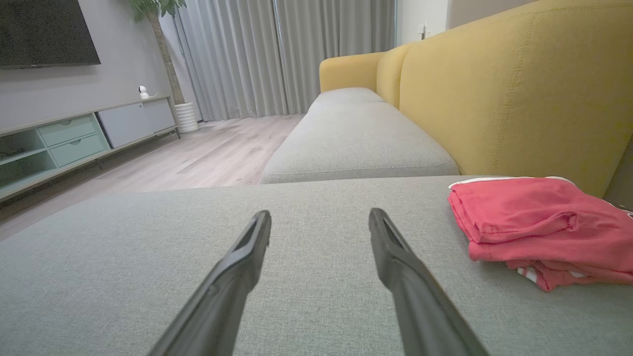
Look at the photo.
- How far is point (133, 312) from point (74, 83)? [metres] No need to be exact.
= 2.9
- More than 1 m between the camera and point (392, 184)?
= nope
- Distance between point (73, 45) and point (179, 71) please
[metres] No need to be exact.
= 1.6
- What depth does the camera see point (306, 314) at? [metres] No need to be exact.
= 0.2
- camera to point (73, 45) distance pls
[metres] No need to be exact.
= 1.9
